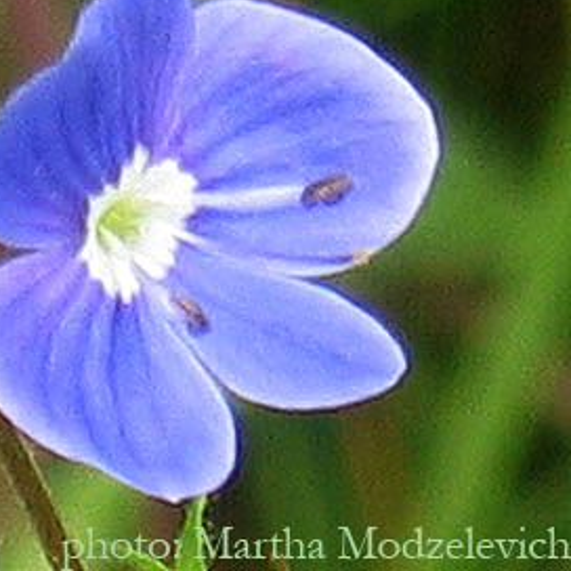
[INFO] the white flower center near (137, 223)–the blue petal near (85, 112) distance: 5 mm
